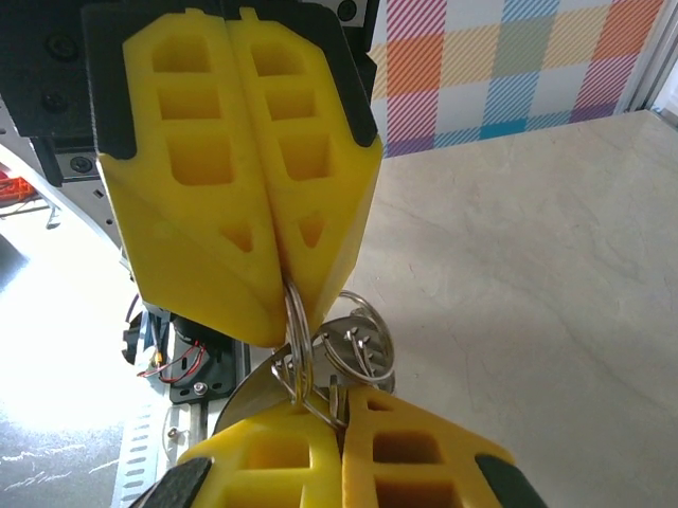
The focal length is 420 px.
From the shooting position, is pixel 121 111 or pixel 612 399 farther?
pixel 612 399

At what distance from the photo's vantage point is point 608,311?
0.465m

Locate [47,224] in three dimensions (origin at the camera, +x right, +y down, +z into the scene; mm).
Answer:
(-461, -49, 663)

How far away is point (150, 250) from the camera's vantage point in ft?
0.229

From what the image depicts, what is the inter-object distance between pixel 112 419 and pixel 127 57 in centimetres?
46.8

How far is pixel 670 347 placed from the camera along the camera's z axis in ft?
1.411

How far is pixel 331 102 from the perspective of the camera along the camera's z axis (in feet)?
0.268

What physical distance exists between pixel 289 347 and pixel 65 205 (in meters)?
0.370

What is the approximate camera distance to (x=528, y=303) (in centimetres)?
48.3

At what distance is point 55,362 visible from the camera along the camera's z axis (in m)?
0.494

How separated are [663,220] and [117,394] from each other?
0.711 metres

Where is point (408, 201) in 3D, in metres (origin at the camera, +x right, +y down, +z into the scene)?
(0.110, -0.080, 0.617)

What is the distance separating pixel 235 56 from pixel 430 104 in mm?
678

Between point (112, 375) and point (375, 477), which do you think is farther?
point (112, 375)

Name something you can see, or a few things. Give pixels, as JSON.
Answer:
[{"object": "keyring", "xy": [295, 318]}]

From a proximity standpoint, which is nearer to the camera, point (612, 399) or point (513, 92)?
point (612, 399)

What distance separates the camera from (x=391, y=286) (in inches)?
20.43

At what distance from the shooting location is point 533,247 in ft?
1.757
